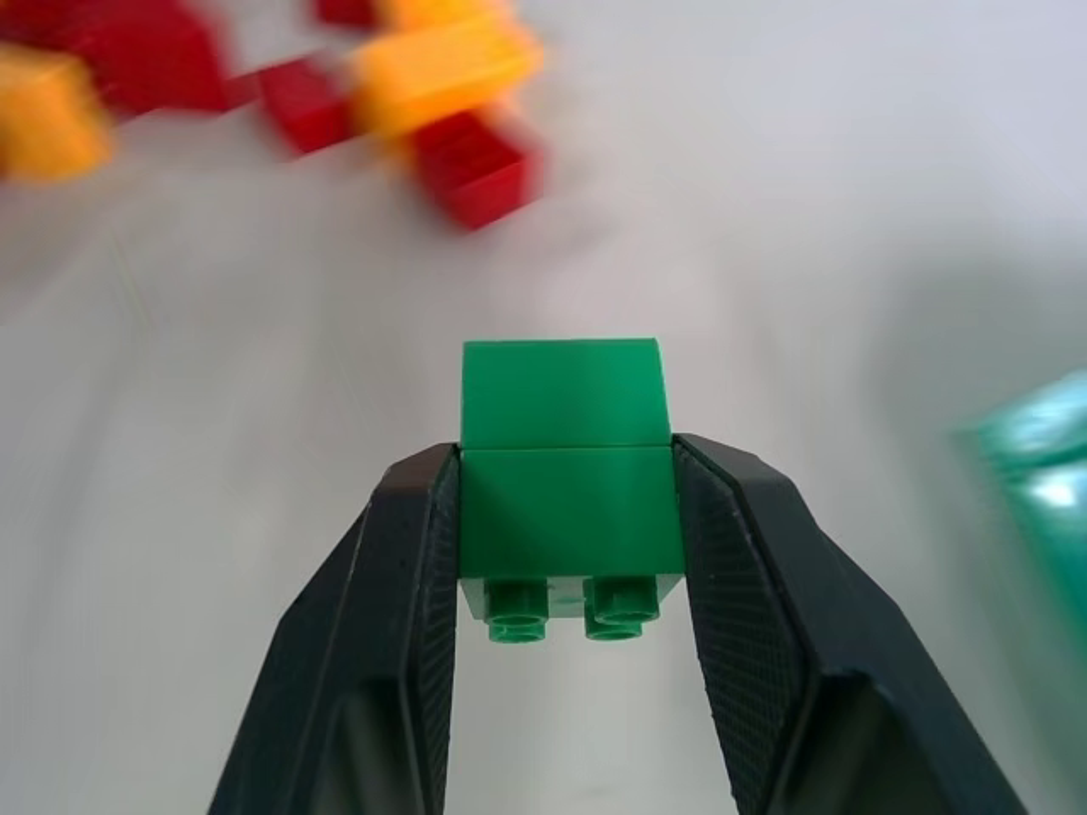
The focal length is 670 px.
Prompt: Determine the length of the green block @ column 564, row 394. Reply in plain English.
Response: It comes to about 3.1 cm.

